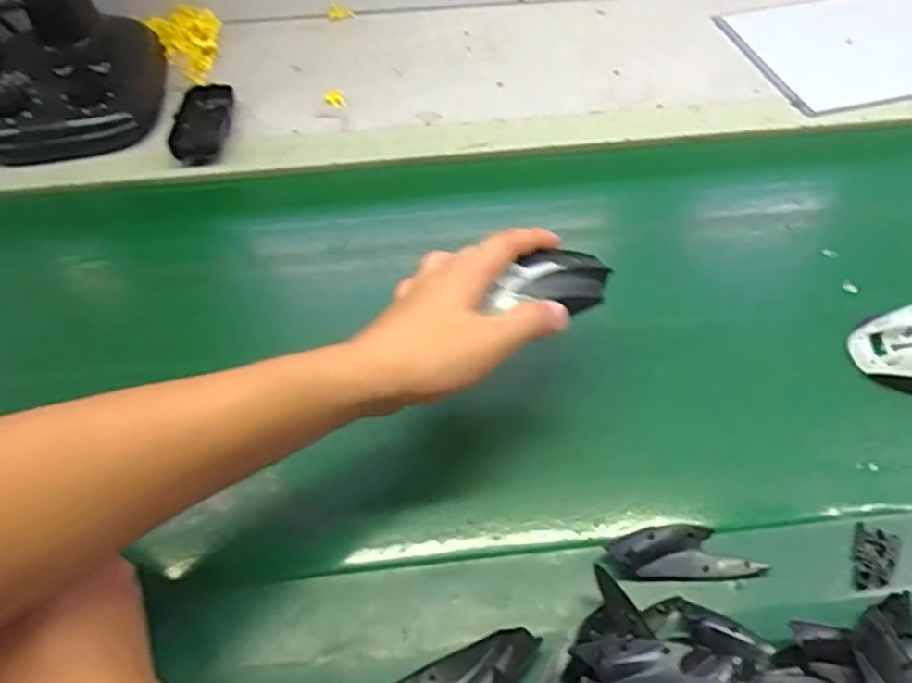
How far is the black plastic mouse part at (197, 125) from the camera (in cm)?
72.3
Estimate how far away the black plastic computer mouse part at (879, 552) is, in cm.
45.1
